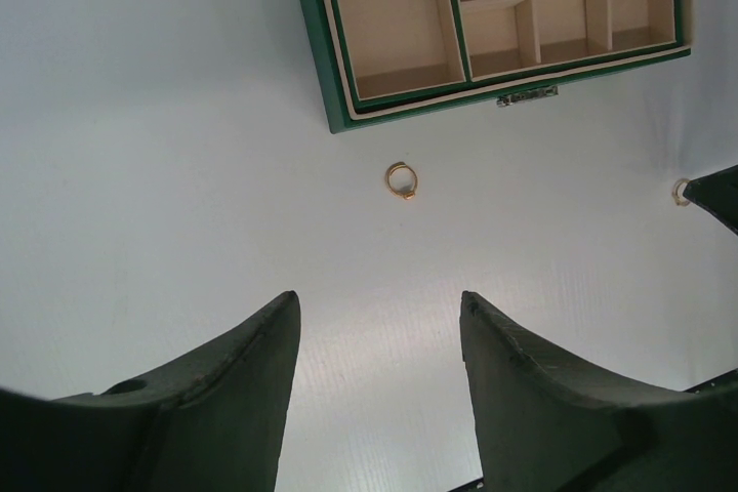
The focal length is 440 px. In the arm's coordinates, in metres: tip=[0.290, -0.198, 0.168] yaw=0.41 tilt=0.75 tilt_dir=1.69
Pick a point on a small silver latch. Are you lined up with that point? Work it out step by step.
Small silver latch: pixel (548, 91)
Spot straight below the gripper: (323, 237)
Offset right in the picture ≈ 0.139 m
Offset up in the picture ≈ 0.092 m
Picture right, in the arm's axes = (cos(yaw), sin(yaw)) = (cos(0.41), sin(0.41)) = (0.917, 0.399)
Picture up, in the arm's axes = (-sin(yaw), cos(yaw)) = (-0.399, 0.917)
Move = offset right * picture right + offset up * picture up = 0.139 * (0.917, 0.399) + 0.092 * (-0.399, 0.917) = (0.091, 0.140) m
Target = tip + move = (0.290, -0.198) + (0.091, 0.140) = (0.381, -0.058) m
Length of the move = sqrt(0.091^2 + 0.140^2) = 0.167 m
Lined up (within 0.02 m)? 0.167 >= 0.02, so no
